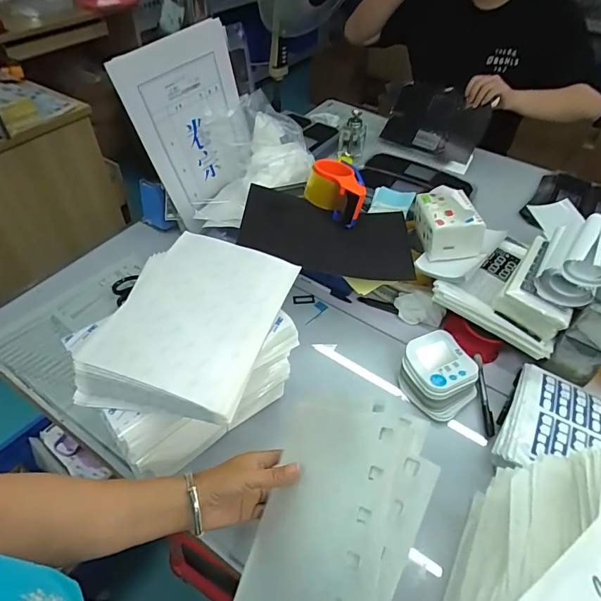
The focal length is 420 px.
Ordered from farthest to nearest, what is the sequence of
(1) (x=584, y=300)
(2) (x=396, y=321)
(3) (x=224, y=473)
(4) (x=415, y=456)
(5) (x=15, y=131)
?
1. (5) (x=15, y=131)
2. (2) (x=396, y=321)
3. (1) (x=584, y=300)
4. (3) (x=224, y=473)
5. (4) (x=415, y=456)

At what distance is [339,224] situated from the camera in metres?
0.794

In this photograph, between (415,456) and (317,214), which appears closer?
(415,456)

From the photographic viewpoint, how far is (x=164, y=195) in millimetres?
798

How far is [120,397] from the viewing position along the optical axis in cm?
42.6

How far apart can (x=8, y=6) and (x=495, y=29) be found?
1705 mm

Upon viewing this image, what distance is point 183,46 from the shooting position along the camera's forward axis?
682 mm

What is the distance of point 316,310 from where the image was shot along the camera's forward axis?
760mm

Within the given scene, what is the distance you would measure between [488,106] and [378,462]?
0.989 metres

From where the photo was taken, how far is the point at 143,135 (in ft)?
2.355

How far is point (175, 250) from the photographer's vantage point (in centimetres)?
55.3

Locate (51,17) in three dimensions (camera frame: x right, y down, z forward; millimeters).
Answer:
(-876, -995, 1465)

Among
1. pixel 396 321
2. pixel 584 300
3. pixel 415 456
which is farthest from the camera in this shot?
pixel 396 321

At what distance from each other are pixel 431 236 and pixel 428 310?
0.133m

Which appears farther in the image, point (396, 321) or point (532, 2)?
point (532, 2)

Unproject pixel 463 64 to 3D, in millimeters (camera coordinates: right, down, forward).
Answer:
(504, -731, 1291)

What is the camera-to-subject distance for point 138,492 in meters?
0.414

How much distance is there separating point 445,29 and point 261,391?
1166mm

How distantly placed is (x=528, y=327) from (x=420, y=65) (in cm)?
96.5

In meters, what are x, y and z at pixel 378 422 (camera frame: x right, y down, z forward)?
(0.077, 0.121, 0.413)

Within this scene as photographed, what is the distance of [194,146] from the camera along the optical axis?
30.73 inches

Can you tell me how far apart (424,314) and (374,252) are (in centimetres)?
16.4

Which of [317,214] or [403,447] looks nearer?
[403,447]
